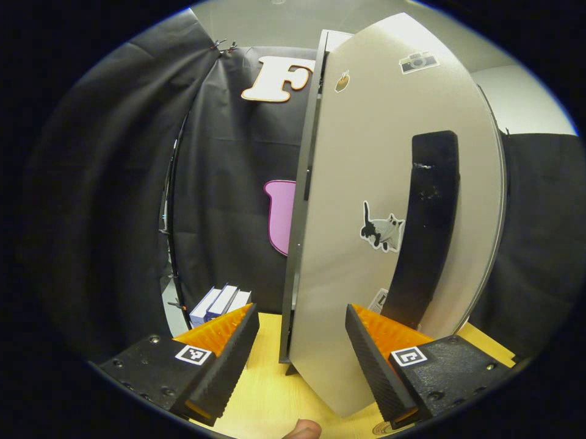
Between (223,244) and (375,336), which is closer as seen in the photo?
(375,336)

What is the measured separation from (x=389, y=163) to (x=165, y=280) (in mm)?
797

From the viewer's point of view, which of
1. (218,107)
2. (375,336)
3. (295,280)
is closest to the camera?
(375,336)

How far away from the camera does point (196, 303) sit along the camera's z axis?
2.124 feet

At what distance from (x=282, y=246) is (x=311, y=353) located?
0.442 m

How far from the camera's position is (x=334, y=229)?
230 millimetres

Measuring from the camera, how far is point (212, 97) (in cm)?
55.9

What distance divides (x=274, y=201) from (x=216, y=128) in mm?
375

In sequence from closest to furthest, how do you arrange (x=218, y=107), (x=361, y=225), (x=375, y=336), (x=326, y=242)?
(x=375, y=336) → (x=361, y=225) → (x=326, y=242) → (x=218, y=107)

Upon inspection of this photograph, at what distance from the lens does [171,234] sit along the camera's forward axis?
589mm

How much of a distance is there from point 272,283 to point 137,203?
0.571m

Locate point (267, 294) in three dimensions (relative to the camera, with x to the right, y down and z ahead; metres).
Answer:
(-0.103, 0.331, 0.710)

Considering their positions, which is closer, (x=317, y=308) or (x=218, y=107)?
(x=317, y=308)

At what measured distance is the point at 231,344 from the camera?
8.2cm

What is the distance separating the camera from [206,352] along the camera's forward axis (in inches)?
2.54

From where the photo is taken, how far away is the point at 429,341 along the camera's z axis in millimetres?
66

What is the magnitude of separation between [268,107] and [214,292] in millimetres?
689

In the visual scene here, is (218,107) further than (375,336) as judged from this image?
Yes

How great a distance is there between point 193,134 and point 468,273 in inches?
29.93

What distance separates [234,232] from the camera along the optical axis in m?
0.663

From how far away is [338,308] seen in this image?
8.20 inches

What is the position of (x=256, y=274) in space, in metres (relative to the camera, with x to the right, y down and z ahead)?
(-0.137, 0.233, 0.693)

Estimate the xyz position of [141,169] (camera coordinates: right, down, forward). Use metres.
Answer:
(-0.459, -0.172, 0.442)
